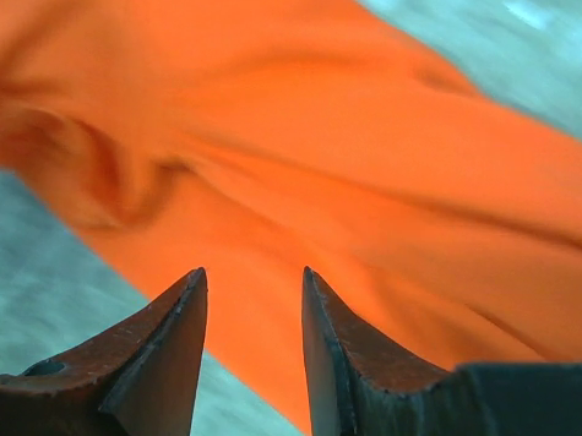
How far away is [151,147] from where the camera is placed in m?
0.25

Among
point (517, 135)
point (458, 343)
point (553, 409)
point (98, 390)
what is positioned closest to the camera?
point (553, 409)

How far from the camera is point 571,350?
19.1 centimetres

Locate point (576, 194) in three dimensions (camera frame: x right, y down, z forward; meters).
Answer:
(0.105, -0.009, 0.182)

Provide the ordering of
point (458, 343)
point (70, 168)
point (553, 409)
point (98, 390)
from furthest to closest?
1. point (70, 168)
2. point (458, 343)
3. point (98, 390)
4. point (553, 409)

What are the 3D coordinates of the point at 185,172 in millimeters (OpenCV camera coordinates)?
(-55, -24, 250)

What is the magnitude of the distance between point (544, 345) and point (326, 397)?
148 mm

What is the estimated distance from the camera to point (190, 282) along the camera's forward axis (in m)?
0.13

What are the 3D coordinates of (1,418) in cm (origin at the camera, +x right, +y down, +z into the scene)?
(-2.7, 1.9, 4.3)

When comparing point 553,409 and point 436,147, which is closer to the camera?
point 553,409

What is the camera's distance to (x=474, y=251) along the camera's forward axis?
0.645 ft

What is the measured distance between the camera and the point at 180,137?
9.24 inches

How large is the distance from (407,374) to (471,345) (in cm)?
15.1

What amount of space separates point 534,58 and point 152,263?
0.21 meters

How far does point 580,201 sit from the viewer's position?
0.594 feet

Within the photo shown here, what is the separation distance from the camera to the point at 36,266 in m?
0.30

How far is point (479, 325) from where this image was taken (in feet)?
0.68

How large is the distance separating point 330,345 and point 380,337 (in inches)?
0.46

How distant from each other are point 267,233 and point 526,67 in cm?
13.6

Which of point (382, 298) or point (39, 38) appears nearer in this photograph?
point (382, 298)

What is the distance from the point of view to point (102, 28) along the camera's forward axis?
0.857ft

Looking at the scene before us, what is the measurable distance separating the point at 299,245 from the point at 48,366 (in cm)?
16.8
